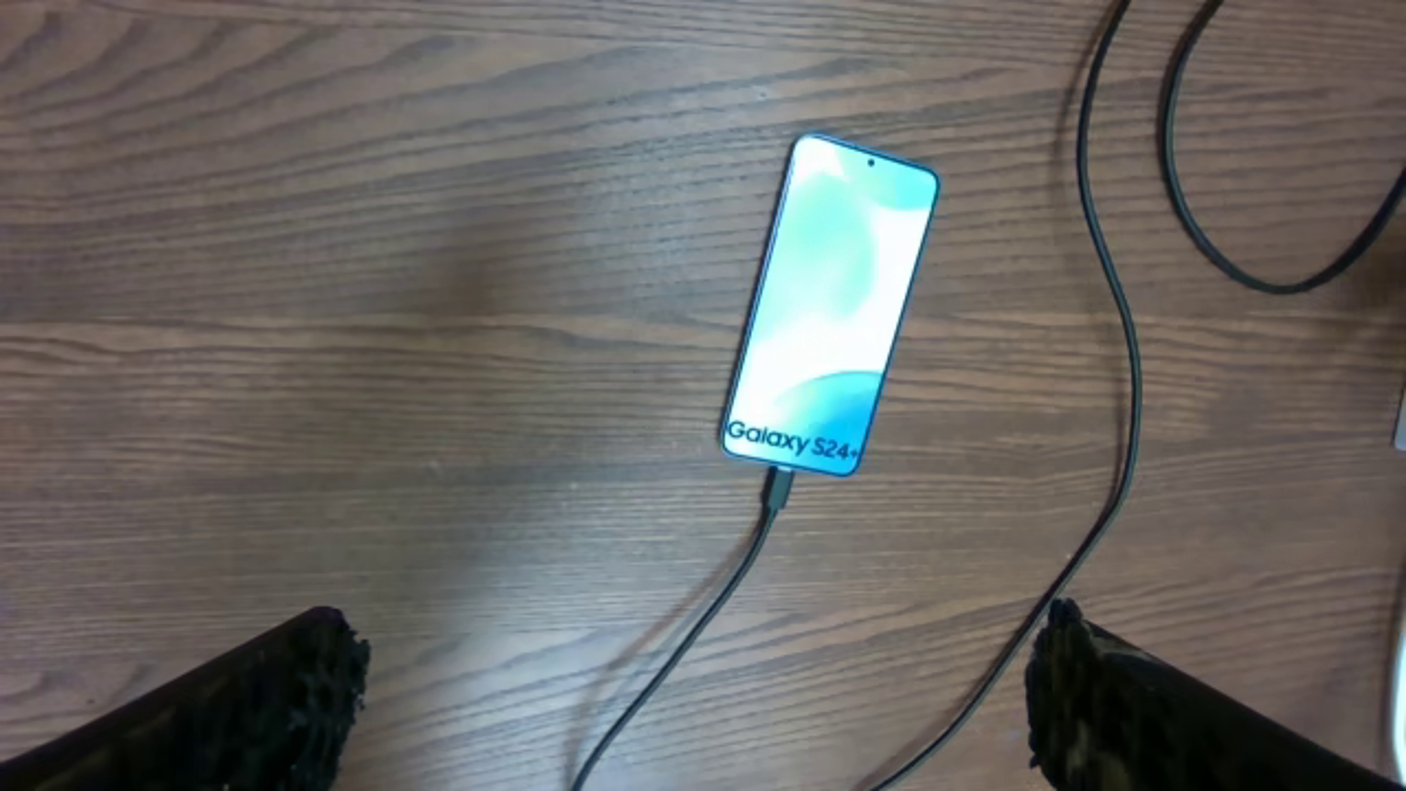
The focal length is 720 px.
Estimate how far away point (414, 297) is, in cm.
32.3
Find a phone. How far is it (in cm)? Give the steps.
Position in the image: (857, 205)
Endpoints: (789, 467), (871, 150)
Apparent span = sqrt((871 - 789)^2 + (467 - 150)^2) = 327 px
True span ≈ 15.8 cm
Distance from the camera = focal length * true span / apparent span = 720 * 15.8 / 327 = 34.8 cm
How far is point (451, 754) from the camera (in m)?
0.38
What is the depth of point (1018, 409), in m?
0.39
